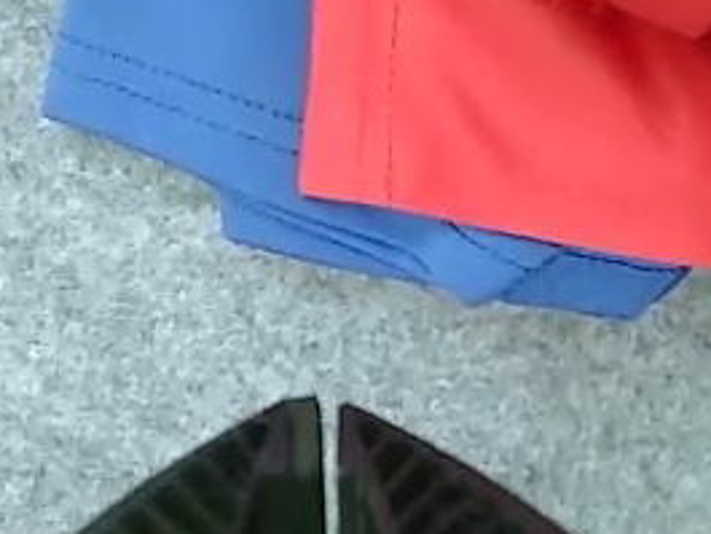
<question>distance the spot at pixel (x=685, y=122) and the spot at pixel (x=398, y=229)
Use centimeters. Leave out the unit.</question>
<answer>5.6</answer>
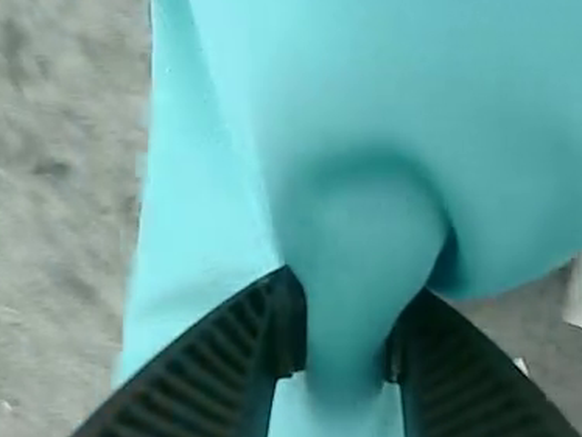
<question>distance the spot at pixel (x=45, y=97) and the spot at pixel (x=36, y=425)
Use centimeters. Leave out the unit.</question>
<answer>12.2</answer>
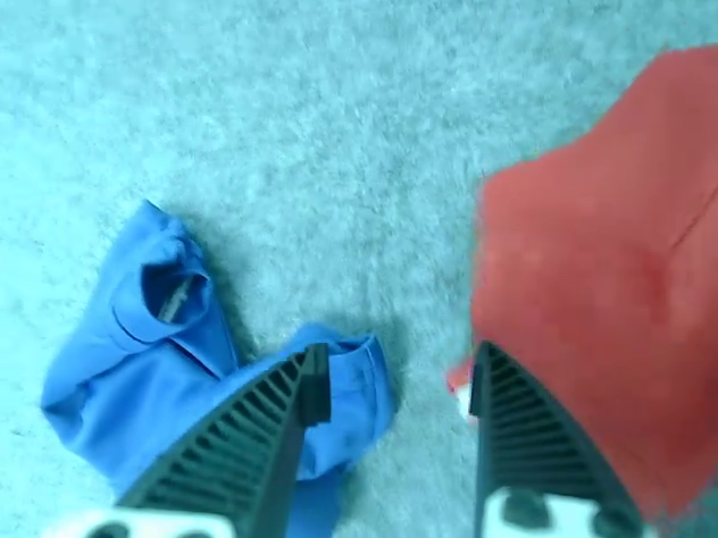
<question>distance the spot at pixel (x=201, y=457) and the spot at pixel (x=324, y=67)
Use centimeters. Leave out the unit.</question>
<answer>24.4</answer>
